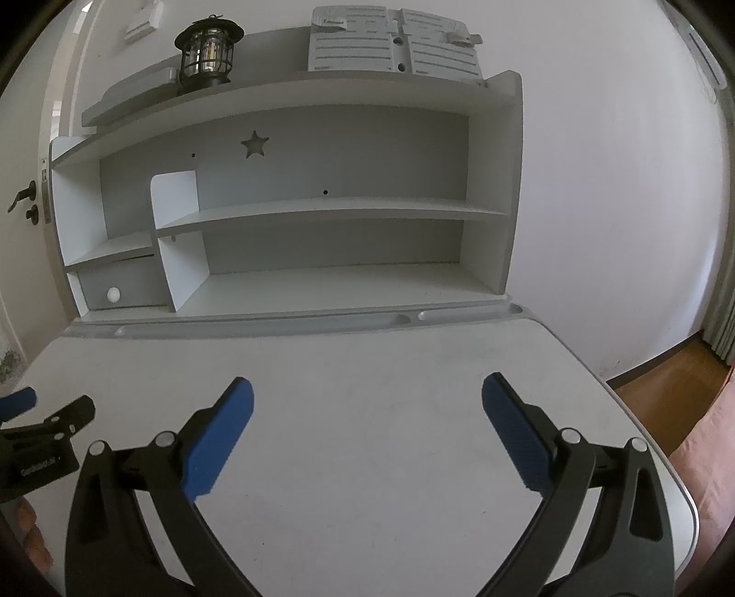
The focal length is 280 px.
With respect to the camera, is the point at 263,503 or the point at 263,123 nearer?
the point at 263,503

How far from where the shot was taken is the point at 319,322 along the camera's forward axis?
365 mm

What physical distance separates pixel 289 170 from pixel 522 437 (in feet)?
1.57

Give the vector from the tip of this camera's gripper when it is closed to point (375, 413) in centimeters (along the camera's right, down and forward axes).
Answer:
(0.4, 6.3, 11.7)

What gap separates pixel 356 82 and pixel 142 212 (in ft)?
1.49

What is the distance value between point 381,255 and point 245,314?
0.27 m

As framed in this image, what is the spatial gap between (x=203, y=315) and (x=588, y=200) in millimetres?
824

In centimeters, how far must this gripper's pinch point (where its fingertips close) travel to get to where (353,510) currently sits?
12.0

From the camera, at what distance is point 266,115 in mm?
373

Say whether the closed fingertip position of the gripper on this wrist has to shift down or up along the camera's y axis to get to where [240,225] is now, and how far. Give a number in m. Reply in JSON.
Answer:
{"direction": "up", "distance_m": 0.143}

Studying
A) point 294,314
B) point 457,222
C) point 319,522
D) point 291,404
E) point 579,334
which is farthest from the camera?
point 579,334

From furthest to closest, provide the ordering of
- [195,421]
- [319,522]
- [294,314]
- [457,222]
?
1. [457,222]
2. [294,314]
3. [319,522]
4. [195,421]

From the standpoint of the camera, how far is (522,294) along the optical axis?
0.61 m

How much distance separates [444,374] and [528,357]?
0.11 m

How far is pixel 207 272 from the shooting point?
19.01 inches

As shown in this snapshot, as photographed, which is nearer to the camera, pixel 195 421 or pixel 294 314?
pixel 195 421

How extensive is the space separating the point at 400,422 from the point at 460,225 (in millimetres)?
411

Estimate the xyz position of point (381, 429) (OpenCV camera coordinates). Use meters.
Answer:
(0.009, 0.109, 0.231)

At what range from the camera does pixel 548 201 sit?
1.649ft

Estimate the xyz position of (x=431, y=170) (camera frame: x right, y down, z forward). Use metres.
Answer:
(0.106, -0.236, 0.457)

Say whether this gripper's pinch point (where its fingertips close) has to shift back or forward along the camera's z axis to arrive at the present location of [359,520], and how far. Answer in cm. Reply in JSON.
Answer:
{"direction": "forward", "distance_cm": 3.0}

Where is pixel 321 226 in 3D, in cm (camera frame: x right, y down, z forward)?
(-8.7, -13.8, 49.1)

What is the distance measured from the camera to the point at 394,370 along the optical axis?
0.965 feet

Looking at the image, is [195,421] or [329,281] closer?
[195,421]

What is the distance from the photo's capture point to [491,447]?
209 mm

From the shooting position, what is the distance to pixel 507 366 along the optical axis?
0.963 feet

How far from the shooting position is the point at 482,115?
0.38 meters
